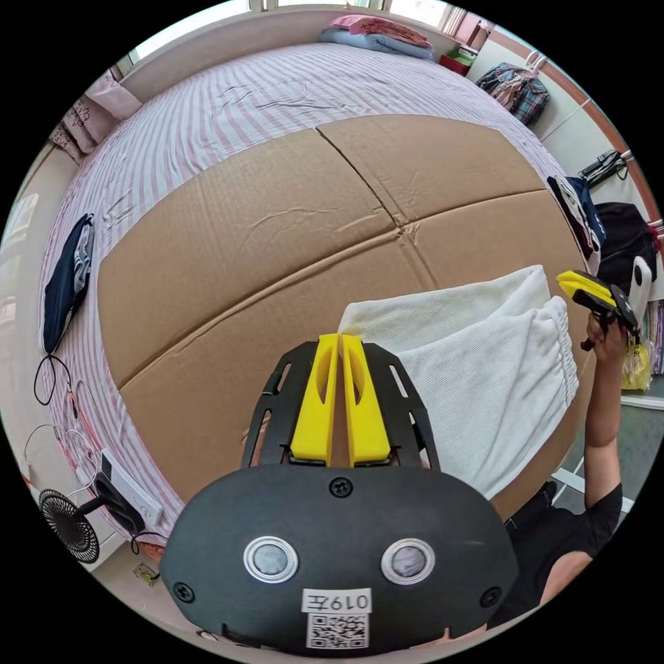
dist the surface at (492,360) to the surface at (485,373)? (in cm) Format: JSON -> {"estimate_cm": 1.9}
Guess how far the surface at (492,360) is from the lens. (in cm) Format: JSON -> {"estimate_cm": 19.8}
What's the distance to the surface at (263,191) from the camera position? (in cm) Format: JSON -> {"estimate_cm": 23.1}
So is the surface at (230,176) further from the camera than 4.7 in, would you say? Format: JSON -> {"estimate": true}
